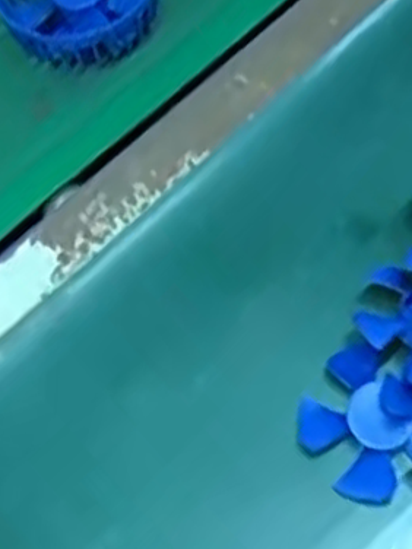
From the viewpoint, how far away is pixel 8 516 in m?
0.420

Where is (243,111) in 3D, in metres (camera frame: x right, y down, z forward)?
(0.021, -0.087, 0.520)

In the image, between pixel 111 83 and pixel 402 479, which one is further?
pixel 111 83

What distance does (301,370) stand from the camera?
0.444 meters

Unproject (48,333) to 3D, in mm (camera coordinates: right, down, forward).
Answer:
(-73, 28, 459)

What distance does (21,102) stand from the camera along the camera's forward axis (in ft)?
1.747

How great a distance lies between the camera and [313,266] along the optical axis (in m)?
0.475

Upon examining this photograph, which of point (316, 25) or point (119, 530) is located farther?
point (316, 25)

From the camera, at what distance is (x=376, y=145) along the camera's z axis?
19.82 inches

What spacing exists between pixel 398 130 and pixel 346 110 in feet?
0.098

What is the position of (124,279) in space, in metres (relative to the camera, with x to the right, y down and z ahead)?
(-0.039, 0.003, 0.469)

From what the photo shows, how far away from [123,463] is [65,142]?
0.610 ft

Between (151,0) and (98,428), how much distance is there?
246 millimetres

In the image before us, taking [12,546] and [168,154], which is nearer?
[12,546]

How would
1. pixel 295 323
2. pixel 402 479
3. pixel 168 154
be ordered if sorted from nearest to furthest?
pixel 402 479, pixel 295 323, pixel 168 154

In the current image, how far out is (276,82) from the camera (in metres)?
0.525

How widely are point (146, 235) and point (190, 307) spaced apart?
0.139 ft

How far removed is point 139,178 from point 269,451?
0.161 meters

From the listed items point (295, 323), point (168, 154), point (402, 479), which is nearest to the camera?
point (402, 479)

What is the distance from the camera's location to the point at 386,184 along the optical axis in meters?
0.490

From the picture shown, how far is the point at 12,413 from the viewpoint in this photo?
1.442 ft

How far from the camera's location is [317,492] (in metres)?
0.415

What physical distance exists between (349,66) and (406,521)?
249 millimetres
